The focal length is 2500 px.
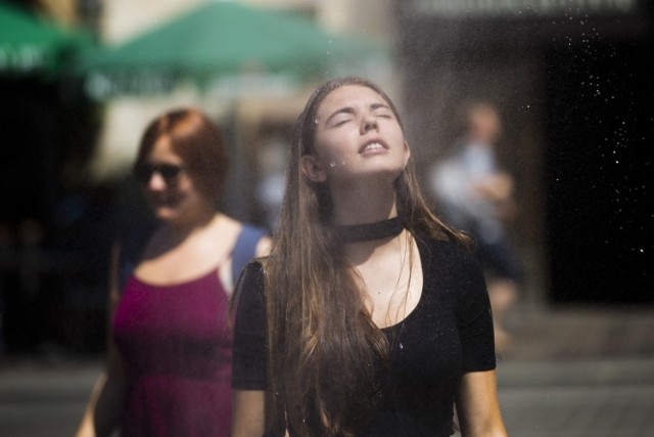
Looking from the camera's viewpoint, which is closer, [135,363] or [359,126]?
[359,126]

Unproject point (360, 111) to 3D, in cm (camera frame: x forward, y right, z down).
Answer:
(427, 6, -18)

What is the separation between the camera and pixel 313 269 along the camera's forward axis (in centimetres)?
423

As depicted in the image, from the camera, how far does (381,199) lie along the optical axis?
14.0 feet

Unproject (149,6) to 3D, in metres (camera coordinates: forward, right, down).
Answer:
(18.78, -1.33, -1.59)

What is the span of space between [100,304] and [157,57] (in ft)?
7.79

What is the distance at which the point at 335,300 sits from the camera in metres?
4.18

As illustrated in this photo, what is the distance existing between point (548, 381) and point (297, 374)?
1252cm

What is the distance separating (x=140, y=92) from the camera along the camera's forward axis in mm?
15359

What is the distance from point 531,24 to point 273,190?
229 inches

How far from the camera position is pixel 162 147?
19.3 feet

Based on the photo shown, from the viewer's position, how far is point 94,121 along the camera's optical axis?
21.8m

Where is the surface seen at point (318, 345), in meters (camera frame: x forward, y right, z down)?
(4.15, -0.01, 0.21)

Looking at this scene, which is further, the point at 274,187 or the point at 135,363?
the point at 274,187

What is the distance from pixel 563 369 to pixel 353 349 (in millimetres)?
13305

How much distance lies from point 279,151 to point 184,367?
14.7 meters

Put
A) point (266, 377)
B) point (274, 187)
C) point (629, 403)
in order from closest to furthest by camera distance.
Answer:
point (266, 377) → point (274, 187) → point (629, 403)

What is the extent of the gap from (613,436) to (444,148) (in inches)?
306

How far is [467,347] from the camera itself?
4.22 m

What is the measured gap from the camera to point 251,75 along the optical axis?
16.4m

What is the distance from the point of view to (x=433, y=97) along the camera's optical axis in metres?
4.71

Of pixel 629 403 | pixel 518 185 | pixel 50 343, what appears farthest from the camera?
pixel 50 343

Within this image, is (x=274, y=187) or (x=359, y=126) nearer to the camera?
(x=359, y=126)
